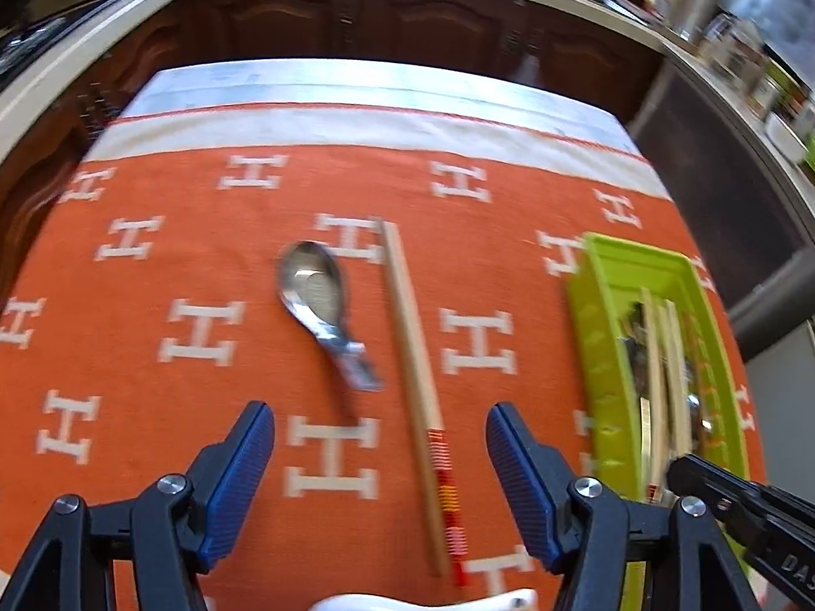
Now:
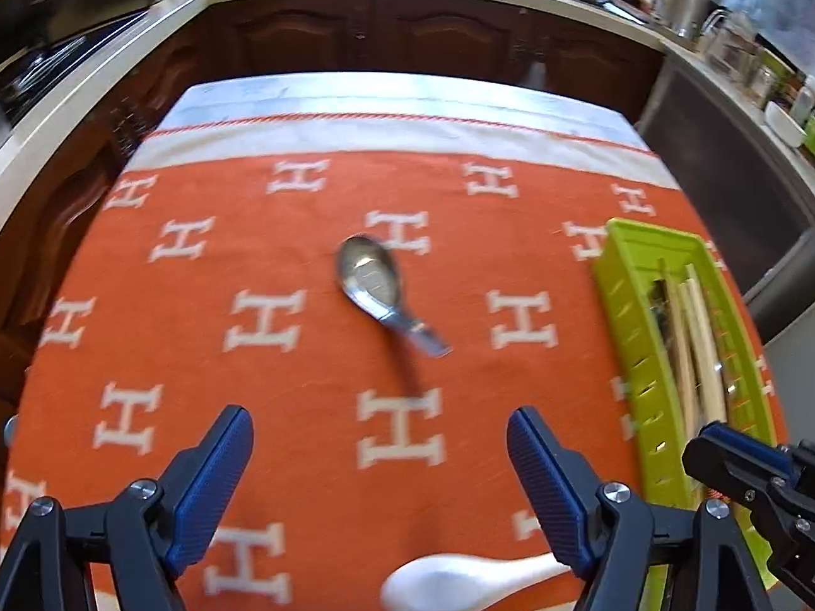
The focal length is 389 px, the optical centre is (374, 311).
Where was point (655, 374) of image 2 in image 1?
[621, 412]
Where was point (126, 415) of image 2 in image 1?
[66, 424]
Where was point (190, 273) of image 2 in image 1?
[134, 276]
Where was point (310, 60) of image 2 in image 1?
[294, 43]
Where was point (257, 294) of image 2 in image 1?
[197, 301]
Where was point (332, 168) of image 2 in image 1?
[290, 164]
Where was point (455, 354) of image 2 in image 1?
[398, 379]
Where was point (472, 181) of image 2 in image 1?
[440, 182]
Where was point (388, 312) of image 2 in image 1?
[328, 330]
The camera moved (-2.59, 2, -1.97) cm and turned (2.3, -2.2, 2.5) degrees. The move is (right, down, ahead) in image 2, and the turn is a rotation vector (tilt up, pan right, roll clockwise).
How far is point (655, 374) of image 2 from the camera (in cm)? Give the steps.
Match in image 1: (621, 412)
Lens distortion: too large to triangulate
Estimated depth: about 19.3 cm
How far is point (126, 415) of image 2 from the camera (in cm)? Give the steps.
Match in image 1: (66, 424)
Lens distortion: too large to triangulate
Estimated depth: about 20.5 cm
